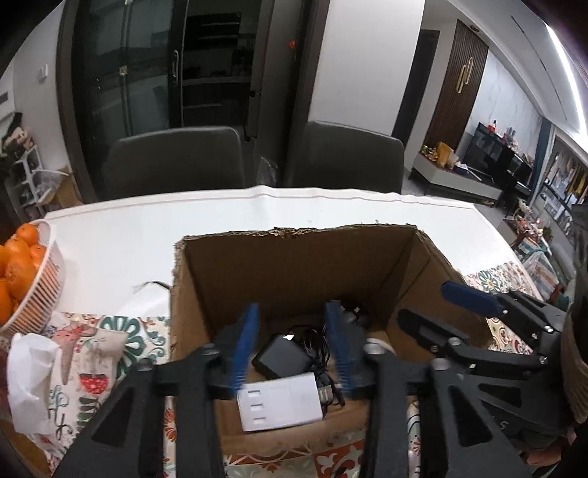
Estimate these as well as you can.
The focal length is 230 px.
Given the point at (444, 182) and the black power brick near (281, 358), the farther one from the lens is the point at (444, 182).
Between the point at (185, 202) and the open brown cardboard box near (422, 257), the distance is 0.426 meters.
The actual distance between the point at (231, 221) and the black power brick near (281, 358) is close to 0.269 meters.
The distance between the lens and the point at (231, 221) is 0.399 meters.
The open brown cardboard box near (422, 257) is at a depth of 0.206 meters.
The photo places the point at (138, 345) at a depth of 0.219 meters.
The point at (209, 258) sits 0.169 meters from the camera.
